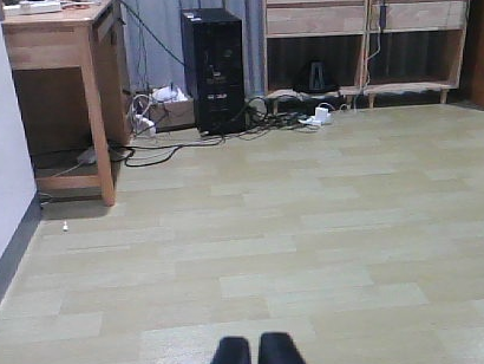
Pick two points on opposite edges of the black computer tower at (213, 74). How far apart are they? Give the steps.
Real span ≈ 66.0 cm
Edge pixels: (210, 8), (216, 133)
Span in pixels = √((216 - 210)² + (133 - 8)²) = 125 px
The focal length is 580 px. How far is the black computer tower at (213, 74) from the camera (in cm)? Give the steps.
Depth = focal length × real span / span in pixels = 580 × 66.0 / 125 = 306.2 cm
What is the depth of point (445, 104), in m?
3.573
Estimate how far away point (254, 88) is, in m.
3.769
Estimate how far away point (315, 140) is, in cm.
305.3
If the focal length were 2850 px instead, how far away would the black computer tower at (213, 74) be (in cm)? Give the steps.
Depth = focal length × real span / span in pixels = 2850 × 66.0 / 125 = 1504.8 cm
